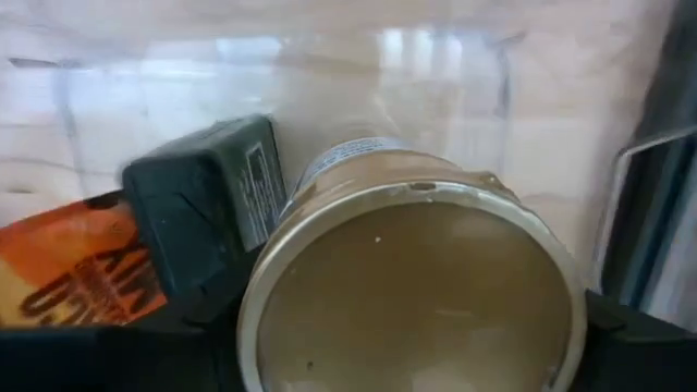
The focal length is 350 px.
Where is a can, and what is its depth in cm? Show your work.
Pixel: (415, 293)
Edges: (256, 264), (573, 264)
Span in pixels = 573 - 256 = 317 px
Physical span ≈ 5.8 cm
Distance from the camera = focal length · physical span / span in pixels = 350 · 5.8 / 317 = 6.4 cm
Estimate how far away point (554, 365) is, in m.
0.07
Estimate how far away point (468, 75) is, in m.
0.18
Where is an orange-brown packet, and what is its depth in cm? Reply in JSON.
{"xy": [78, 279], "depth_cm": 13.1}
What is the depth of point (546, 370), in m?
0.07
